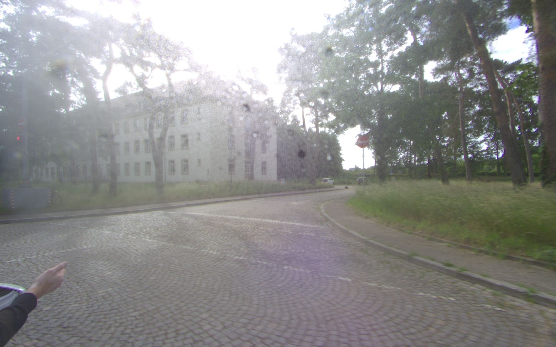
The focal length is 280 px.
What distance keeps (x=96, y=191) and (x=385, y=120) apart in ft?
68.0

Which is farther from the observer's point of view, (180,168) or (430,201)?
(180,168)

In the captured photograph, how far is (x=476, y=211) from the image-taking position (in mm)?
6358

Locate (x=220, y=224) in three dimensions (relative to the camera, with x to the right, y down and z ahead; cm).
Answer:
(-194, 148, 959)

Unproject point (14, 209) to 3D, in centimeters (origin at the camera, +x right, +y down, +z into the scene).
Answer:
(-1164, 131, 1252)

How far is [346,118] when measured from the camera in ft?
50.7

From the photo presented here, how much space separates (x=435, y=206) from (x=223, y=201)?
13729 millimetres

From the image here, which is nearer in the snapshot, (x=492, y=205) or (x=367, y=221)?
(x=492, y=205)

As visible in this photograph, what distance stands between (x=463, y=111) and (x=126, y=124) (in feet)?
172

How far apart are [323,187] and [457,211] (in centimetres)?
3093

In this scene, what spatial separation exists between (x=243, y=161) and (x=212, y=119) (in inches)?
332

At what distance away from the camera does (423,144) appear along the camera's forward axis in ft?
57.8

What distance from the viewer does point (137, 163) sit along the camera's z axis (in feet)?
159

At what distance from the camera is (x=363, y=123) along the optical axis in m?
17.8

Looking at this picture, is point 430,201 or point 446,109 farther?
point 446,109

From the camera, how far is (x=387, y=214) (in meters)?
9.37

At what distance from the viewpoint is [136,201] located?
16.2 m

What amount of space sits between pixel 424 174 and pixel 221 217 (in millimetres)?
80494

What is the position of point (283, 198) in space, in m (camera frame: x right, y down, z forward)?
(0.37, 1.38, 21.07)

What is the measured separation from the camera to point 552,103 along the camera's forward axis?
842 cm

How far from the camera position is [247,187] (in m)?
24.5

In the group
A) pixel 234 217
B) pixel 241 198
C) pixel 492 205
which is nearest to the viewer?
pixel 492 205

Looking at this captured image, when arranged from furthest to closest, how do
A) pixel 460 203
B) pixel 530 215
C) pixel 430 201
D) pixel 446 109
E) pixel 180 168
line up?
pixel 180 168 > pixel 446 109 > pixel 430 201 > pixel 460 203 > pixel 530 215
